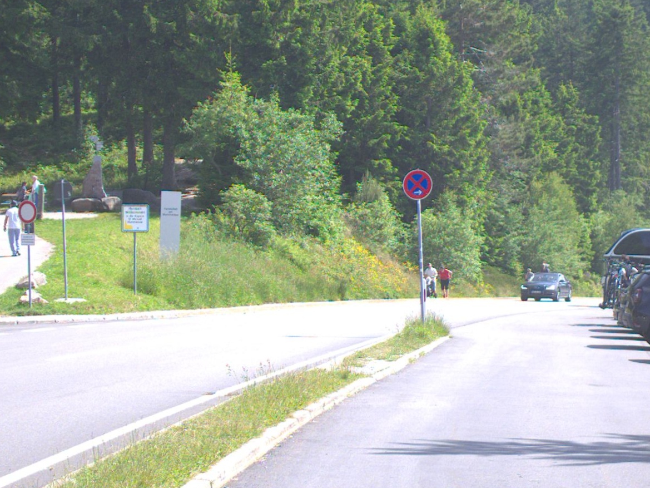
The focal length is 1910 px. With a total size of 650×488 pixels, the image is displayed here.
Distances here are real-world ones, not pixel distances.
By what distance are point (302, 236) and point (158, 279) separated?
70.5ft

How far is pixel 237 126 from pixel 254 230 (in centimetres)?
553

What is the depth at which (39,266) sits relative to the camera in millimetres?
59117

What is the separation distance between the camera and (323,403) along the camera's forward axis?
1835cm

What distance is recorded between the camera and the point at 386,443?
15.8m

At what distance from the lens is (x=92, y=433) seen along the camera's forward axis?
15958 mm

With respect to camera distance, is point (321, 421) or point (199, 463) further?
point (321, 421)

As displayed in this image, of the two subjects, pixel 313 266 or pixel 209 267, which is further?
pixel 313 266

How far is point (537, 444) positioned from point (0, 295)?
1455 inches

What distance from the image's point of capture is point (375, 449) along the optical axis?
15261 mm

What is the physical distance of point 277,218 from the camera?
249 feet

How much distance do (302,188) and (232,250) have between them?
11043mm

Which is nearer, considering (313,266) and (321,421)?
(321,421)

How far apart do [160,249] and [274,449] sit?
54592 millimetres

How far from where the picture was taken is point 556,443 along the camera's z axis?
16.2m

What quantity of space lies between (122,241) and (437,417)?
159 ft

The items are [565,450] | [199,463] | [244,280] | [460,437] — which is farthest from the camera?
[244,280]

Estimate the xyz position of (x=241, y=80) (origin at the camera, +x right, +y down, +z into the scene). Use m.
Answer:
(-3.45, -6.71, 79.10)

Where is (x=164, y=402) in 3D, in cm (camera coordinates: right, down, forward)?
(-164, 161, 1946)

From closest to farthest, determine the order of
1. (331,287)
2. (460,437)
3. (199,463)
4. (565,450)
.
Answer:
(199,463) < (565,450) < (460,437) < (331,287)

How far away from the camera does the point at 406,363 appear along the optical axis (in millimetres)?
28870

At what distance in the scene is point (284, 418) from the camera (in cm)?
1635

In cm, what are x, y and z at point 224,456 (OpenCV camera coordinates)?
(-70, 146, 1317)
